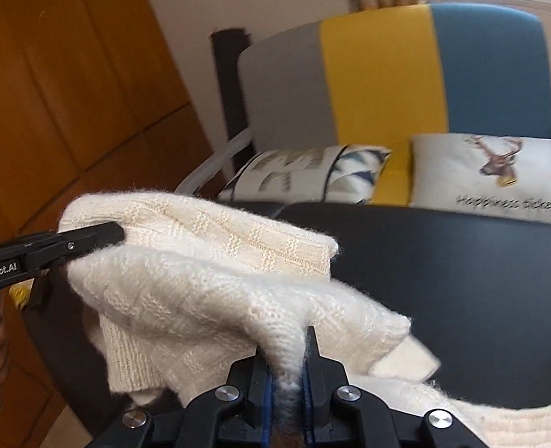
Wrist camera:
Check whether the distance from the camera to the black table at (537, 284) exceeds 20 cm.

Yes

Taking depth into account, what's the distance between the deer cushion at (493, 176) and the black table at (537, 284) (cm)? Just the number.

42.1

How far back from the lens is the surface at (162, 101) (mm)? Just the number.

1375

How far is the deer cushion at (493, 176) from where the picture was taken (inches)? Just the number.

23.0

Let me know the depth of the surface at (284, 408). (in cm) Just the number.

8.4

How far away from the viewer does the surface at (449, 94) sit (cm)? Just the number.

73.0

